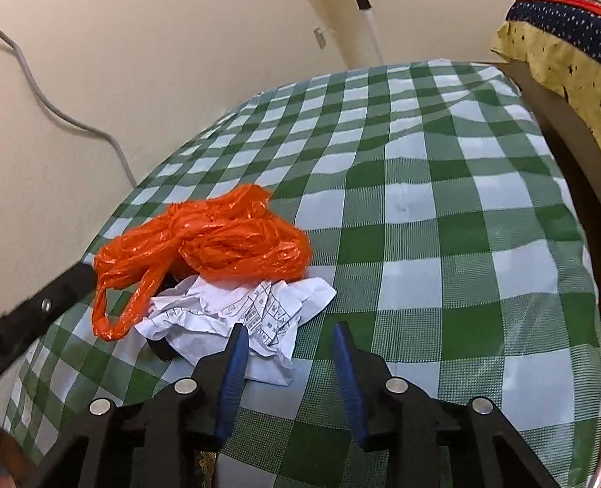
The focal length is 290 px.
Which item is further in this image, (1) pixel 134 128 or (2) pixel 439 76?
(1) pixel 134 128

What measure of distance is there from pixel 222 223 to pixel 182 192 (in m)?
0.18

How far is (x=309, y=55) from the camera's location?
34.35 inches

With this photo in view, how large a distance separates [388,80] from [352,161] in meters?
0.20

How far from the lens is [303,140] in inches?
11.48

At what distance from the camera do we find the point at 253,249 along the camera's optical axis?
0.464 ft

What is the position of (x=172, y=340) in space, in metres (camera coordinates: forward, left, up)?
(0.129, 0.063, -0.047)

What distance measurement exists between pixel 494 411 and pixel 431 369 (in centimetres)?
4.2

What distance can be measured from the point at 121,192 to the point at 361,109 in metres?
0.33

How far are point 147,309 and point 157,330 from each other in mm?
17

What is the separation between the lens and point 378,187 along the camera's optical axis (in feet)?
0.60

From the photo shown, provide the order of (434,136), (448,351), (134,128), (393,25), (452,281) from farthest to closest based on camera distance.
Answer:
(393,25) → (134,128) → (434,136) → (452,281) → (448,351)

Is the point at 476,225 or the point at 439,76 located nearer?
the point at 476,225

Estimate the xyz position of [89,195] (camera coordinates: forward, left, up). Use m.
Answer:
(0.303, 0.269, 0.068)

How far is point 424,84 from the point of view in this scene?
11.34 inches

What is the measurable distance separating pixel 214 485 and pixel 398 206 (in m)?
0.18

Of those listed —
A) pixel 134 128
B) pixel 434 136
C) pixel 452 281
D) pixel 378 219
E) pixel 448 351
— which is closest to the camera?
pixel 448 351

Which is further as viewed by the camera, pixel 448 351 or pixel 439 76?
pixel 439 76

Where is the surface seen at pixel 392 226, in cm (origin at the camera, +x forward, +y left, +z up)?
(16.1, -5.2, 1.0)

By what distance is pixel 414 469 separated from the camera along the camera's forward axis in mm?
45

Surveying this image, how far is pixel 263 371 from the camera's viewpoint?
0.416 feet

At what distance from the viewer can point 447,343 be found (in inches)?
4.12

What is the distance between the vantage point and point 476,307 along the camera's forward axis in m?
0.11
